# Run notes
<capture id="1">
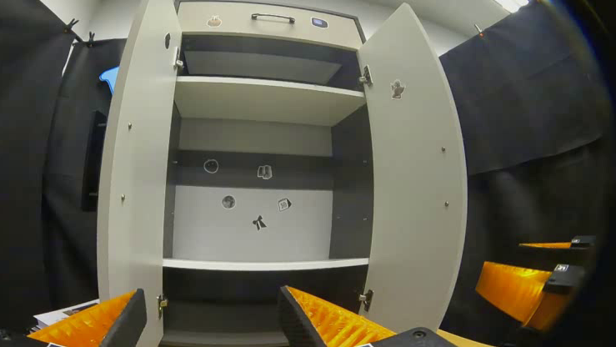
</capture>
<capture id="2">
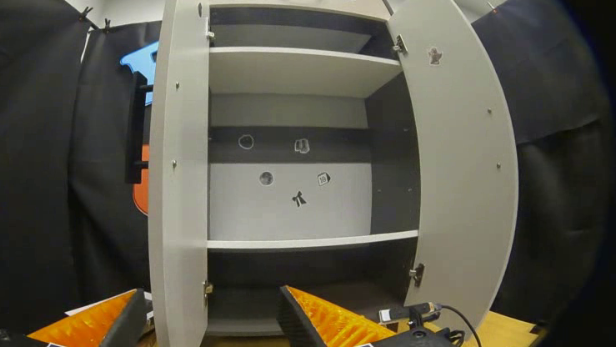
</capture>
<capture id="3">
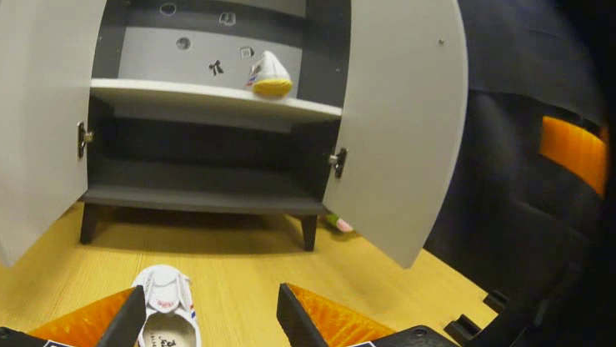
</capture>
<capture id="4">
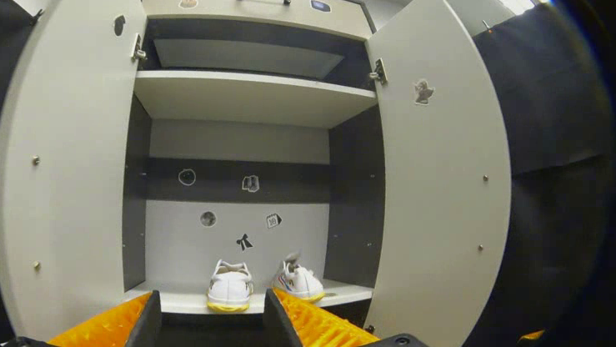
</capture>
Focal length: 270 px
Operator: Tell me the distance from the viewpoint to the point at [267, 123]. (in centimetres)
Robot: 68.9
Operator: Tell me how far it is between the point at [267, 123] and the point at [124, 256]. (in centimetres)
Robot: 50.3
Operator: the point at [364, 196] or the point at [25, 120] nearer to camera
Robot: point at [25, 120]
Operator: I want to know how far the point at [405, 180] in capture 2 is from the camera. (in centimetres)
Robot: 64.2
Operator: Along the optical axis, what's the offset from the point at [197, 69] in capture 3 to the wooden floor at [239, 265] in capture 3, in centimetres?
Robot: -15.4
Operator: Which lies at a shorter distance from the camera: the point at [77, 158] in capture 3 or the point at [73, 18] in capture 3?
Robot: point at [73, 18] in capture 3
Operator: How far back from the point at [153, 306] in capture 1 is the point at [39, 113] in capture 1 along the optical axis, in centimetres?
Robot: 22.1
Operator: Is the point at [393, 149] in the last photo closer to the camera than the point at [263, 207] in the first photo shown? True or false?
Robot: true
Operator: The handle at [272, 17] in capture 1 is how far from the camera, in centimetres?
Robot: 61.6
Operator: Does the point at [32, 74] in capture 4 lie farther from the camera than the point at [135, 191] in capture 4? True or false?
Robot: false
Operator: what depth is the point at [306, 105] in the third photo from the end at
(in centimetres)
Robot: 79.6
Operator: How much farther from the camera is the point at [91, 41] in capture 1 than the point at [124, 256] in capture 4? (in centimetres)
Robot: 41.6
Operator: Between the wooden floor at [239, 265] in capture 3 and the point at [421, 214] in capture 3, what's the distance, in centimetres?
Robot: 32.5
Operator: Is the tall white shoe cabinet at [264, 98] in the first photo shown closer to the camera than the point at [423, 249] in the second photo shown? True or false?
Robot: false
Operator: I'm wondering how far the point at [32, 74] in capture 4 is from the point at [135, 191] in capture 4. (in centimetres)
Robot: 41.5
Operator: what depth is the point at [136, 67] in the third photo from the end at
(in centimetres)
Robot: 84.9
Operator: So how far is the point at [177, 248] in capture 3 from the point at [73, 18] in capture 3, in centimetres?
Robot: 48.5
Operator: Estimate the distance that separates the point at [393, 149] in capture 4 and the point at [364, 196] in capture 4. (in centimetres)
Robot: 14.3
